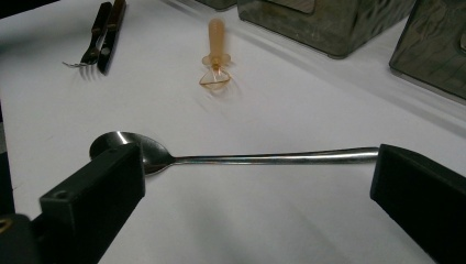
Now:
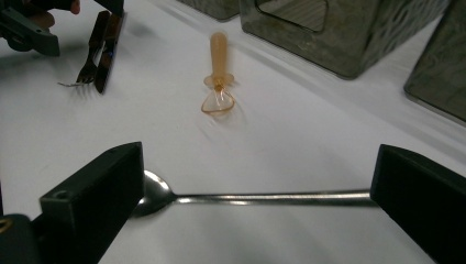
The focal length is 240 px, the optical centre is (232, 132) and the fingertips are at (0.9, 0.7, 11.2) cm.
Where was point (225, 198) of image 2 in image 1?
[221, 159]
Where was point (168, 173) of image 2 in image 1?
[167, 139]
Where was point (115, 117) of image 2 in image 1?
[118, 93]
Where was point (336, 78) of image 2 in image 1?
[327, 58]
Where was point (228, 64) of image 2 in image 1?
[225, 46]
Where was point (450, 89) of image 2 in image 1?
[432, 64]
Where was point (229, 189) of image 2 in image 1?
[224, 152]
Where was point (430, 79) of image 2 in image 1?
[413, 56]
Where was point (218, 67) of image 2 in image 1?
[215, 48]
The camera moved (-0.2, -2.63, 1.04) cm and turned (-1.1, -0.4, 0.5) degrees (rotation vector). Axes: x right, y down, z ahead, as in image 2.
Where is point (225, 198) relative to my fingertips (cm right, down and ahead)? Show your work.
In image 1: (221, 159)
Lens distortion: small
Corrected for the turn = (221, 159) rotated by (1.1, 0.4, -0.5) degrees = (223, 154)
Parallax in y = 154 - 198 = -44 px
Pixels from centre = 154 - 132 = 22 px
Depth = (focal length * move down - pixels from centre * move ahead) / parallax = (240 * (-2.63) - 22 * 1.04) / (-44) = (-631.2 - 22.88) / (-44) = -654.08 / (-44) = 14.9 cm
Right of the camera = (x - centre x) * depth / focal length = (225 - 232) * 14.9 / 240 = -0.4 cm
Down from the camera = (y - centre y) * depth / focal length = (198 - 132) * 14.9 / 240 = 4.1 cm
Offset = (right, down, depth) - fingertips = (-0.4, 4.1, 14.9) - (0.9, 0.7, 11.2) = (-1.3, 3.4, 3.7) cm
Between the fingers? no
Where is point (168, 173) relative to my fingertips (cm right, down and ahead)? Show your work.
In image 1: (167, 139)
Lens distortion: small
Corrected for the turn = (167, 139) rotated by (1.1, 0.4, -0.5) degrees = (169, 135)
Parallax in y = 135 - 173 = -38 px
Pixels from centre = 135 - 132 = 3 px
Depth = (focal length * move down - pixels from centre * move ahead) / parallax = (240 * (-2.63) - 3 * 1.04) / (-38) = (-631.2 - 3.12) / (-38) = -634.32 / (-38) = 16.7 cm
Right of the camera = (x - centre x) * depth / focal length = (168 - 232) * 16.7 / 240 = -4.5 cm
Down from the camera = (y - centre y) * depth / focal length = (173 - 132) * 16.7 / 240 = 2.9 cm
Offset = (right, down, depth) - fingertips = (-4.5, 2.9, 16.7) - (0.9, 0.7, 11.2) = (-5.4, 2.2, 5.5) cm
Between the fingers? no
